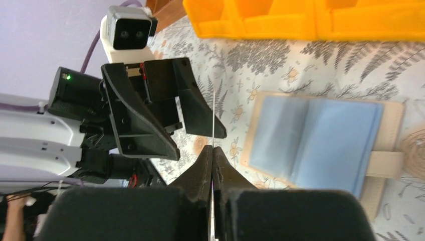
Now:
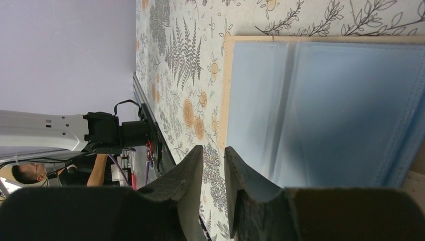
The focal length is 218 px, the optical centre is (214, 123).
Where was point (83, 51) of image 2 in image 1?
hidden
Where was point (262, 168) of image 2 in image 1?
[283, 172]
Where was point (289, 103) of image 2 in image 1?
[305, 130]
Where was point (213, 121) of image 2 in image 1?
[232, 148]
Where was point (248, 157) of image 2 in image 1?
[270, 167]
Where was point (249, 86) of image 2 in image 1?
[275, 121]
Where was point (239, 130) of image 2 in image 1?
[262, 150]
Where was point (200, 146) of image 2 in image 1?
moved
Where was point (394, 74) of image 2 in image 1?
[361, 113]
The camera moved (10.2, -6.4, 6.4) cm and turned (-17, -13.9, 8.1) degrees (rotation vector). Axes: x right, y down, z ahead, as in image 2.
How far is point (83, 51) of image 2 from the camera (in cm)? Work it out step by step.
In image 1: hidden, so can't triangulate
Depth ≈ 64.4 cm
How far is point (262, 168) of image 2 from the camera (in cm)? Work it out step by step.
In image 1: (283, 172)
Lens distortion: small
Corrected for the turn = (283, 172) rotated by (17, 13.9, -8.1) degrees = (348, 93)
Disparity in x = 348 - 262 = 86 px
Pixels from centre = 348 - 214 = 134 px
Depth = (focal length · move right - pixels from centre · move ahead) / disparity = (218 · 10.2 - 134 · 6.4) / 86 = (2223.6 - 857.6) / 86 = 1366 / 86 = 15.9 cm
